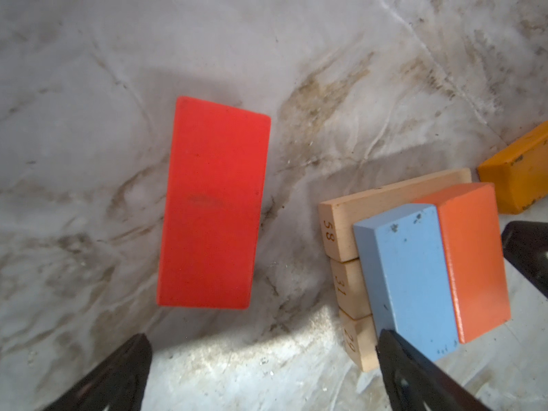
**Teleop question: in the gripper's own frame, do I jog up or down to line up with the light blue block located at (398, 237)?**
Move the gripper up.

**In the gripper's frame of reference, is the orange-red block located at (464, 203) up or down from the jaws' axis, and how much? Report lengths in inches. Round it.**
Shift 2 in up.

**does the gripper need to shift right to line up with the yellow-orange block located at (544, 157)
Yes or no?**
yes

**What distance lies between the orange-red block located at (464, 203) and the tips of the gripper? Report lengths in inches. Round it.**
Estimated at 4 in.

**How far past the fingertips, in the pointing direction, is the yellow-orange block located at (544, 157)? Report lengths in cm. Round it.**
6 cm more.

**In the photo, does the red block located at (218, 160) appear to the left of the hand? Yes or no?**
yes

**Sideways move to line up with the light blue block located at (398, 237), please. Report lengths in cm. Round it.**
Around 5 cm to the right.

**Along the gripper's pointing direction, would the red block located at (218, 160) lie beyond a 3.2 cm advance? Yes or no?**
no

